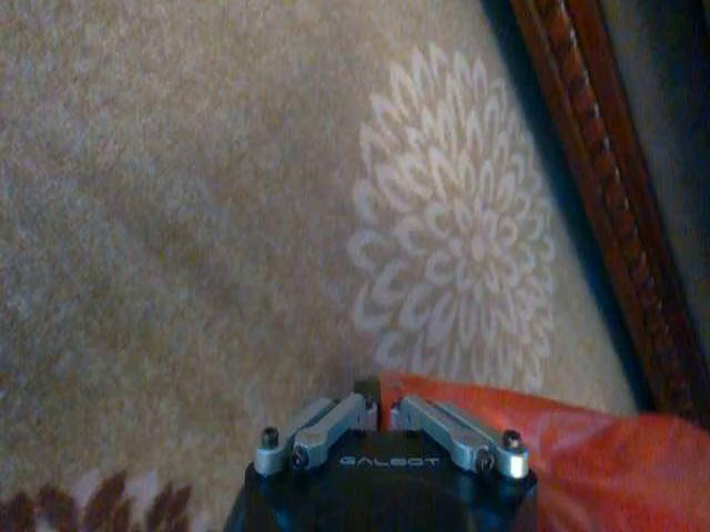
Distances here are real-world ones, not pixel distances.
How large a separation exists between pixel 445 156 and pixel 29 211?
0.430 m

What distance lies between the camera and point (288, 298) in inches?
13.65

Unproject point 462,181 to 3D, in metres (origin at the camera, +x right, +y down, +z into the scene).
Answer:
(0.144, -0.095, 0.508)

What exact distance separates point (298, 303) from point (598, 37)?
1.416 ft

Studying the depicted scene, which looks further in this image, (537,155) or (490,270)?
(537,155)

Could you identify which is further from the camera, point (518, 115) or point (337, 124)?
point (518, 115)

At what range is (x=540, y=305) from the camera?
1.997 ft

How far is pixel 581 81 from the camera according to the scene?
46.4 cm

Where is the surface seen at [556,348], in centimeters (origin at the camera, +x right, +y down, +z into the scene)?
(34.3, 10.2, 62.8)

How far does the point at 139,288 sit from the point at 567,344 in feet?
2.193

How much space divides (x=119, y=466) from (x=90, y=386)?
0.048m

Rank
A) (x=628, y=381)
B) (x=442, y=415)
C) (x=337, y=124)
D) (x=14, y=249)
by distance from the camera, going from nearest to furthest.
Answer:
(x=442, y=415), (x=14, y=249), (x=337, y=124), (x=628, y=381)

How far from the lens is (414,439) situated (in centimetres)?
14.8

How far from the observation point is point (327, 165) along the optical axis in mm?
381

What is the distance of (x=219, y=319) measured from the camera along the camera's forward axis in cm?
30.8

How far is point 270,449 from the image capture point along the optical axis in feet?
0.415

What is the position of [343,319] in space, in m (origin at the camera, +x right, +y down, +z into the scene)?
(-0.018, 0.038, 0.381)

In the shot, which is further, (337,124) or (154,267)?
(337,124)

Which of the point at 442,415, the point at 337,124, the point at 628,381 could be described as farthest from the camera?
the point at 628,381

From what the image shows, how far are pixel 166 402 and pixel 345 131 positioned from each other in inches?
10.35

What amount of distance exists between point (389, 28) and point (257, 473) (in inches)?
16.98

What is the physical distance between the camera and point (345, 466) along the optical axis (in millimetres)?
129

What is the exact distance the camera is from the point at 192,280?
0.975 feet
